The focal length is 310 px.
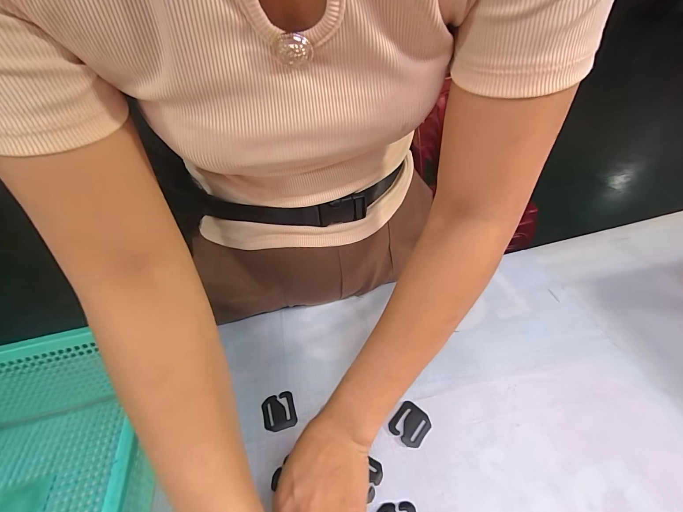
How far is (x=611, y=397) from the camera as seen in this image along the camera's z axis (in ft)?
1.094

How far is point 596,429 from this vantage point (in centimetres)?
31.3

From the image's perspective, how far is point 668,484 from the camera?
27.7 centimetres

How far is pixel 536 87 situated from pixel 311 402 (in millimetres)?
343

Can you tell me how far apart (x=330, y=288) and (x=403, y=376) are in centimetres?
15.4

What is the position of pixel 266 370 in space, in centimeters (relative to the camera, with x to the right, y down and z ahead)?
(-9.3, 14.1, 38.2)

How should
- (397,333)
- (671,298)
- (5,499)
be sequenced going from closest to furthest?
1. (397,333)
2. (5,499)
3. (671,298)

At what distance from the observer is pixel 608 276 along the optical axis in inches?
18.34

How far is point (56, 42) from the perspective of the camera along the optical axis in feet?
0.488

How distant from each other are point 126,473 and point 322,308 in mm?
262

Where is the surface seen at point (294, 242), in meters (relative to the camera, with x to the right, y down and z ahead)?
(-0.049, -0.014, 0.322)

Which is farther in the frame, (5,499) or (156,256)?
(5,499)

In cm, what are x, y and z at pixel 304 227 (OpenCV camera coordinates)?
(-3.9, -2.9, 31.9)

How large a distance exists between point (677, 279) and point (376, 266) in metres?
0.448

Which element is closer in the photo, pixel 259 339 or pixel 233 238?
pixel 233 238

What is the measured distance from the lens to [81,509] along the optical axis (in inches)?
11.51

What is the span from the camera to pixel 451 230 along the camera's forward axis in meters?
0.237

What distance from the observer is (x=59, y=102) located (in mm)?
157

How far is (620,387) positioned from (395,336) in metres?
0.286

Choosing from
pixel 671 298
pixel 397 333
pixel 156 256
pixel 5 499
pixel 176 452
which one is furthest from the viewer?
pixel 671 298

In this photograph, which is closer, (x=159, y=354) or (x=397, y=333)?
(x=159, y=354)

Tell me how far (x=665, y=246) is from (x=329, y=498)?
0.599m

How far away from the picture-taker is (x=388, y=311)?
0.269 metres
